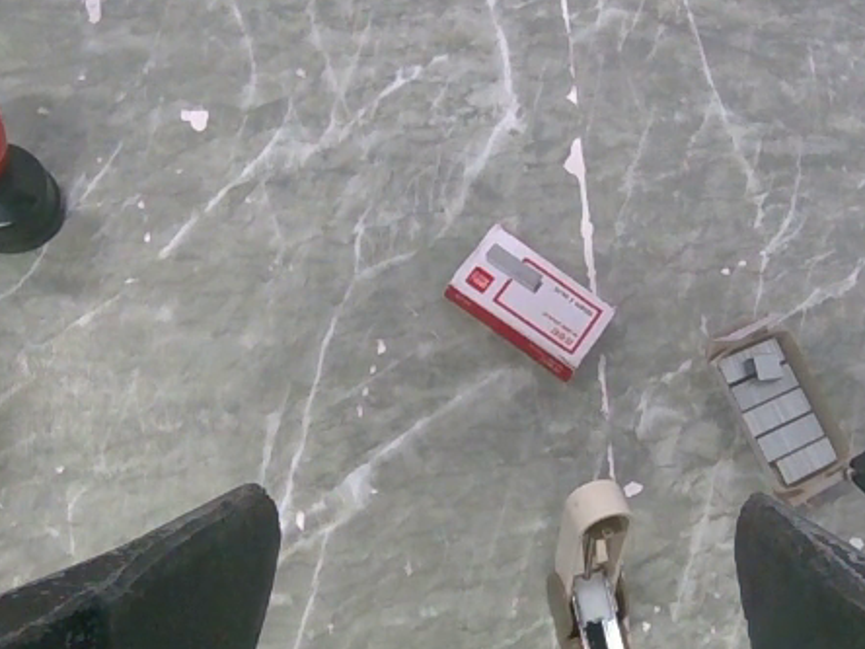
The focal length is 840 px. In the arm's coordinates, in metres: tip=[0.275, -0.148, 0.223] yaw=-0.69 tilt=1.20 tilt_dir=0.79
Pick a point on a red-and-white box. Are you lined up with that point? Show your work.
Red-and-white box: at (513, 291)
Going straight down, the gripper lands at: (406, 597)
Error right in the image ≈ 0.038 m
Error up in the image ≈ 0.133 m
Image right, in the arm's axes = (cos(yaw), sin(yaw)) = (cos(-0.69), sin(-0.69)) = (0.771, -0.637)
Image up, in the arm's axes = (-sin(yaw), cos(yaw)) = (0.637, 0.771)
Move = error right × image right + error up × image up = 0.038 × (0.771, -0.637) + 0.133 × (0.637, 0.771) = (0.114, 0.078) m
Target = tip + move = (0.275, -0.148) + (0.114, 0.078) = (0.389, -0.070) m
Distance to move = √(0.114² + 0.078²) = 0.138 m
Lined up (within 0.02 m)? 0.138 ≥ 0.02, so no
